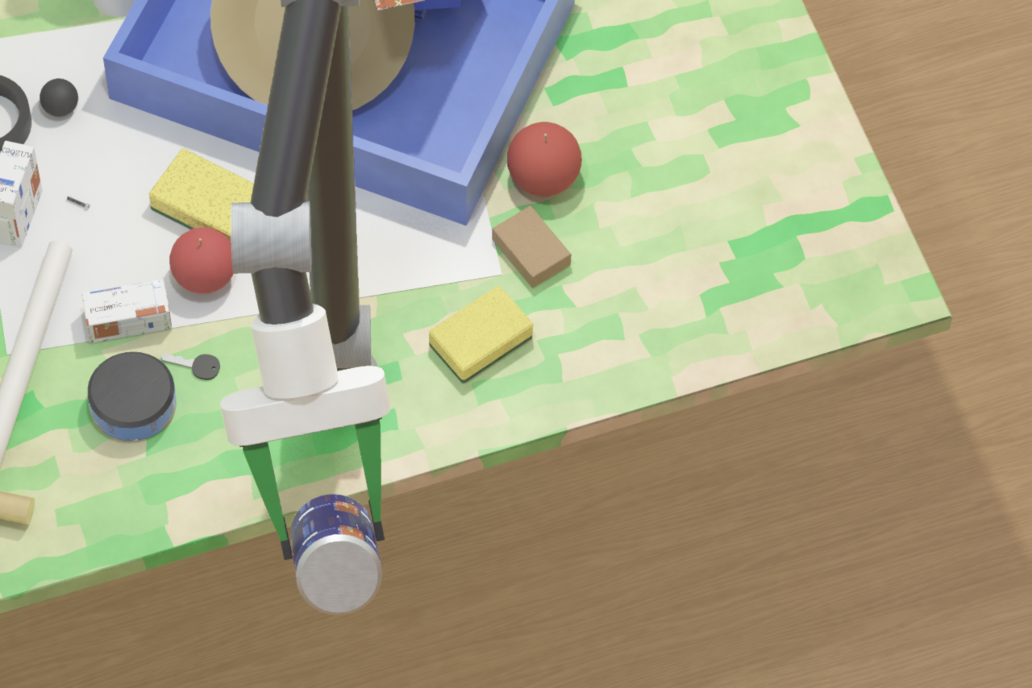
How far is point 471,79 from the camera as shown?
3500mm

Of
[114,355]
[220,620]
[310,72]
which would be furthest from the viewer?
[220,620]

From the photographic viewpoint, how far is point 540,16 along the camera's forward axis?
3.454m

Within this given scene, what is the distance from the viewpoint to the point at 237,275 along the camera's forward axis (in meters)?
3.381

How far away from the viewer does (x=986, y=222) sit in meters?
4.231

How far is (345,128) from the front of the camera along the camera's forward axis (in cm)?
295.5

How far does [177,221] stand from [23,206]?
156 millimetres

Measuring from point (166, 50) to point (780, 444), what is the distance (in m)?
0.981

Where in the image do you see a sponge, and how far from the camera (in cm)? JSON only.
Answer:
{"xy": [480, 334], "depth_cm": 332.1}

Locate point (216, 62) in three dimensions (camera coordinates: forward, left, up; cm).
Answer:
(350.5, 31.2, 29.3)

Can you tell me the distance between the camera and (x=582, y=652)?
3.927m

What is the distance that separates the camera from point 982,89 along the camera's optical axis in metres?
4.330

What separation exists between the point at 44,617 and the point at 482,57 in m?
0.910

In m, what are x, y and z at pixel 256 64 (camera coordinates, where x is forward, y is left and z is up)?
(3.468, 0.267, 0.289)

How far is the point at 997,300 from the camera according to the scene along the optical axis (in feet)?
13.697

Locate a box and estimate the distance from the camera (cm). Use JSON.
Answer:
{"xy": [126, 311], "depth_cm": 331.6}

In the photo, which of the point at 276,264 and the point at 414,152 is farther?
the point at 414,152

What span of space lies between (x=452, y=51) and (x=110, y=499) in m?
0.619

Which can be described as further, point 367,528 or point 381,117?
point 381,117
